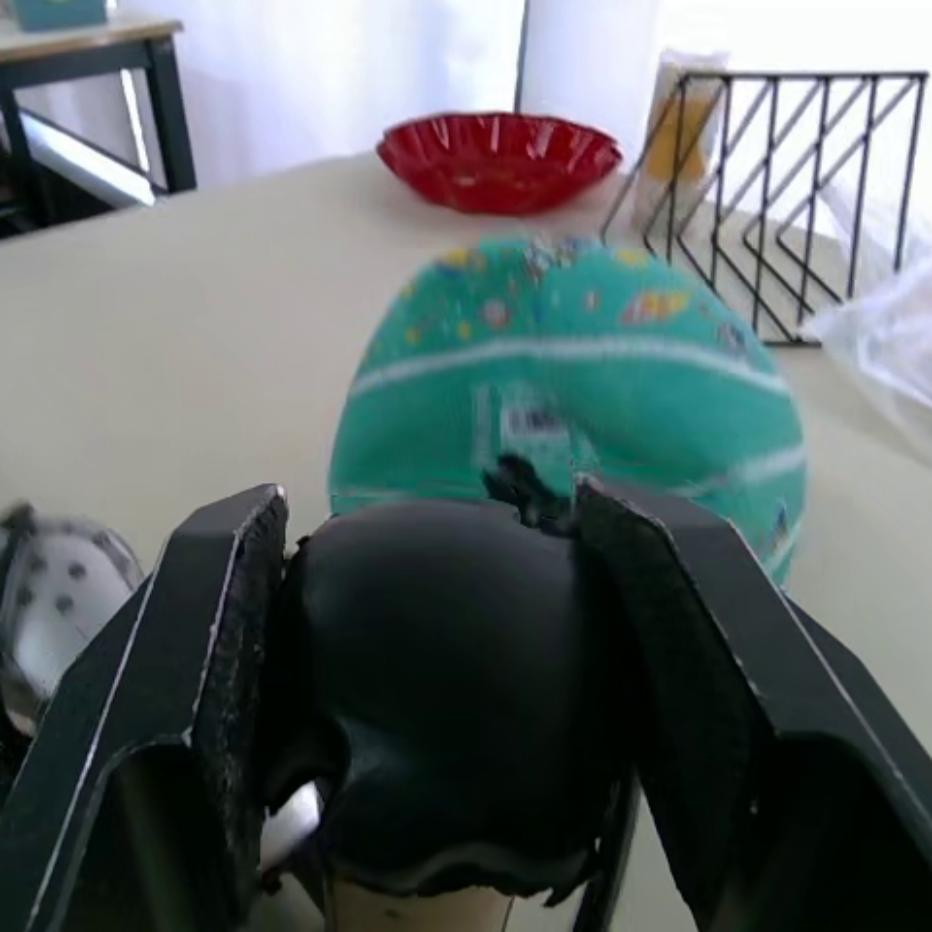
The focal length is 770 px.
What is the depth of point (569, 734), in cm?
6.7
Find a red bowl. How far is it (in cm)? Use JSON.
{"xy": [474, 164], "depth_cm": 84.1}
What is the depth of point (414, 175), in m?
0.730
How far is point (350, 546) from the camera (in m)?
0.079
